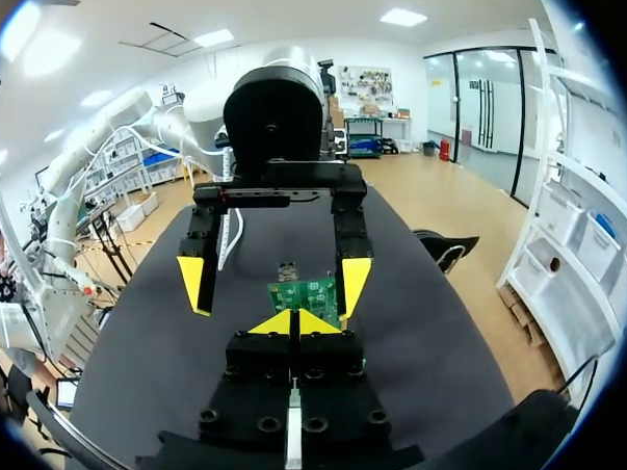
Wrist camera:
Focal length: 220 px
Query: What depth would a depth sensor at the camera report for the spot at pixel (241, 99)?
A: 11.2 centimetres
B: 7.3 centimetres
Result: A
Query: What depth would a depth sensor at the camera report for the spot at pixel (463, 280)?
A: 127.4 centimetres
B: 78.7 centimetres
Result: A
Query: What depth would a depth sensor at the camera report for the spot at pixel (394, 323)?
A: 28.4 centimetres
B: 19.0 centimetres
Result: A
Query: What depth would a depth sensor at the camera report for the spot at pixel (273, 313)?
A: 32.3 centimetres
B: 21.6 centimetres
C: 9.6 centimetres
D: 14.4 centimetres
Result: A
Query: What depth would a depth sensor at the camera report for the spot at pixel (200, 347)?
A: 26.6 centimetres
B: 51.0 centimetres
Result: A
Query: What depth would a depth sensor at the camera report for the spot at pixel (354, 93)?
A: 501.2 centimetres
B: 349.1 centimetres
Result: B
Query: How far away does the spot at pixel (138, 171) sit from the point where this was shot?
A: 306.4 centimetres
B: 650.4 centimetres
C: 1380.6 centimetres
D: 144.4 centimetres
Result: A
